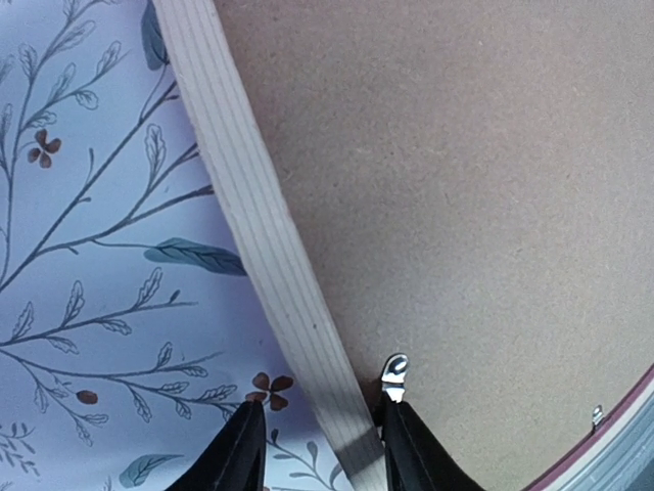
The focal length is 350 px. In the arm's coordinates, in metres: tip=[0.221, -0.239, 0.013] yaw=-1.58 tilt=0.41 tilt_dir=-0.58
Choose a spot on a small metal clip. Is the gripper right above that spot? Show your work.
Small metal clip: pixel (393, 373)
Where the gripper would land: (325, 417)
Gap right in the image ≈ 0.022 m
Gap up in the image ≈ 0.011 m
Image right, in the arm's axes = (cos(yaw), sin(yaw)) = (cos(-1.58), sin(-1.58)) = (-0.009, -1.000)
Image up, in the arm's axes = (-sin(yaw), cos(yaw)) = (1.000, -0.009)
Move = gap right * image right + gap up * image up = 0.022 * (-0.009, -1.000) + 0.011 * (1.000, -0.009) = (0.011, -0.022) m
Goal = tip + move = (0.221, -0.239) + (0.011, -0.022) = (0.232, -0.261) m
Distance to move = sqrt(0.011^2 + (-0.022)^2) = 0.025 m
Lined up (within 0.02 m)? 0.025 >= 0.02, so no
